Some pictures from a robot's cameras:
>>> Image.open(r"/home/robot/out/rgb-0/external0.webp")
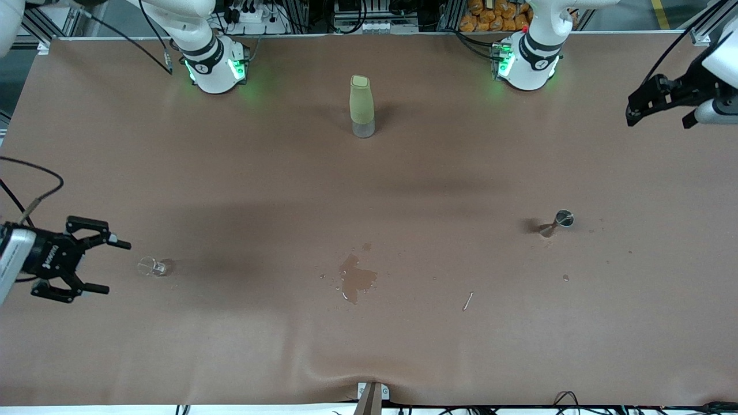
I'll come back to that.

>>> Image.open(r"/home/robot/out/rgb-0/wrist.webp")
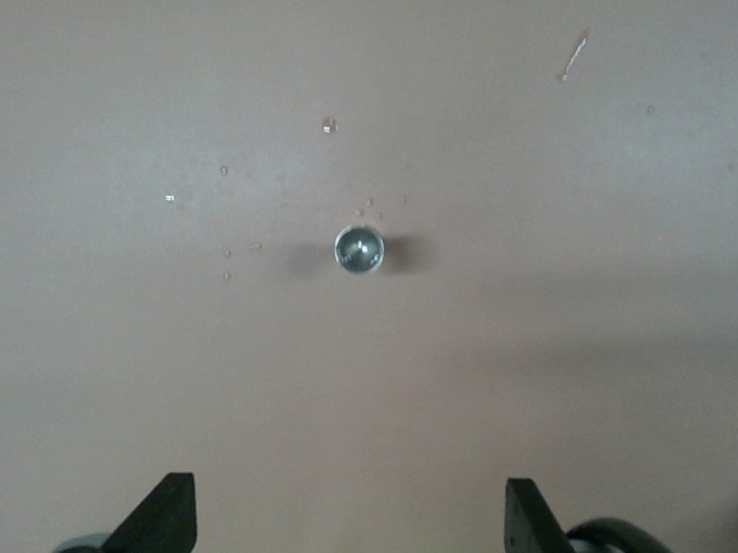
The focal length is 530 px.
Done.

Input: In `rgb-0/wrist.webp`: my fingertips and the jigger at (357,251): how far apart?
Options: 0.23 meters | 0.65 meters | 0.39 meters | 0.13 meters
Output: 0.39 meters
